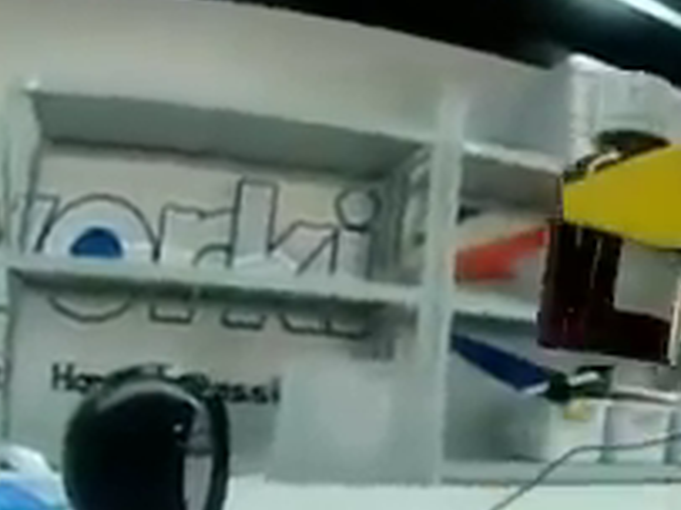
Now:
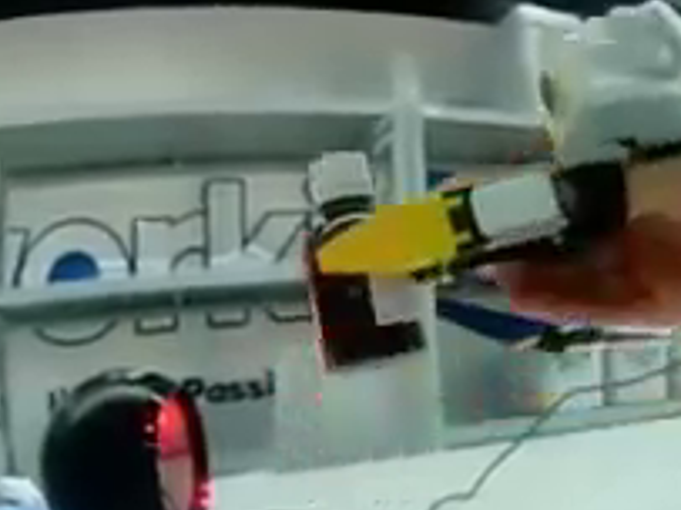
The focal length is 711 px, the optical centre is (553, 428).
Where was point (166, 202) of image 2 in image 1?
[198, 195]
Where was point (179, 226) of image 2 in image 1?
[207, 221]
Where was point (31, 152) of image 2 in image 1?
[75, 122]
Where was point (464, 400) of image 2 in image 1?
[465, 439]
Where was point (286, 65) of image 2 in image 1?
[337, 79]
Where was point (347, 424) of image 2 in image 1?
[347, 445]
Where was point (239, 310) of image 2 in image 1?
[255, 313]
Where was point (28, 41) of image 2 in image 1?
[88, 12]
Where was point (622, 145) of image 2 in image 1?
moved
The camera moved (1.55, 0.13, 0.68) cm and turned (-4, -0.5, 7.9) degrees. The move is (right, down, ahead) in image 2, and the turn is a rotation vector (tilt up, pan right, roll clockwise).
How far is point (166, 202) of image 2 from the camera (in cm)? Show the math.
Same point in image 1: (198, 195)
Lens distortion: too large to triangulate
Depth by eye ~ 231.3 cm
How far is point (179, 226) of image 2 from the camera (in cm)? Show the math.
Same point in image 1: (207, 221)
Lens distortion: too large to triangulate
Depth by eye ~ 234.9 cm
